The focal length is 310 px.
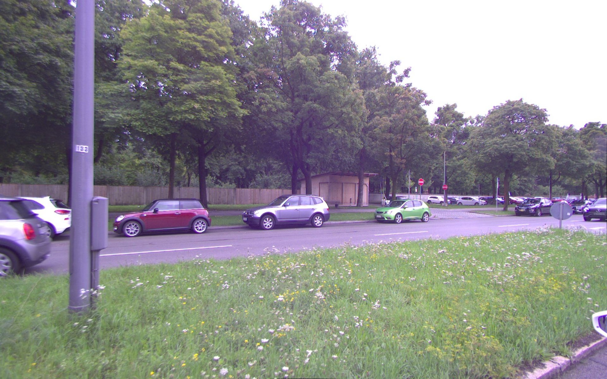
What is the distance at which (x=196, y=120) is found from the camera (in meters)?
13.4

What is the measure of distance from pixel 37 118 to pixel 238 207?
1288 cm

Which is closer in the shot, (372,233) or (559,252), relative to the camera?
(559,252)

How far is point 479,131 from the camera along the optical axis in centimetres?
3219

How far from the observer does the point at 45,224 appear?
5.30 meters

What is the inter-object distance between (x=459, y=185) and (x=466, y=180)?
2.00 meters

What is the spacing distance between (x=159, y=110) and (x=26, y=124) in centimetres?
718

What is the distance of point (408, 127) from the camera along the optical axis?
2290cm

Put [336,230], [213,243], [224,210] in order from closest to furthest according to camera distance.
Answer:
1. [213,243]
2. [336,230]
3. [224,210]

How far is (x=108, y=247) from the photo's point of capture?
838cm

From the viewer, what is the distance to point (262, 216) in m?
14.4

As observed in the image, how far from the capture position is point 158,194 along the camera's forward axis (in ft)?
104

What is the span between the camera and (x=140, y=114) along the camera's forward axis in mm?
13002

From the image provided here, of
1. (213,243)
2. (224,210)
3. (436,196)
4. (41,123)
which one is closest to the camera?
(213,243)

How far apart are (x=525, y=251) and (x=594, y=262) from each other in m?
1.02

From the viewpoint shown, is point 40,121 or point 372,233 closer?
point 372,233

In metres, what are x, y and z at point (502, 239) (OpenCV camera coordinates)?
(5.26, 1.23, 8.32)

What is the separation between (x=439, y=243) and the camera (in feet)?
24.6

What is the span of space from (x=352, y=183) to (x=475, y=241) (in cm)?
2963

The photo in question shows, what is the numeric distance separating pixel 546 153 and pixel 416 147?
72.1ft

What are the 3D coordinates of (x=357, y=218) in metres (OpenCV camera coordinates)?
(3.28, 1.64, 19.73)

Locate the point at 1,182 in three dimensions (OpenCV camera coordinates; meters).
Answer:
(-24.80, -0.71, 25.37)

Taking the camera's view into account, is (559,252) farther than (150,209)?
No
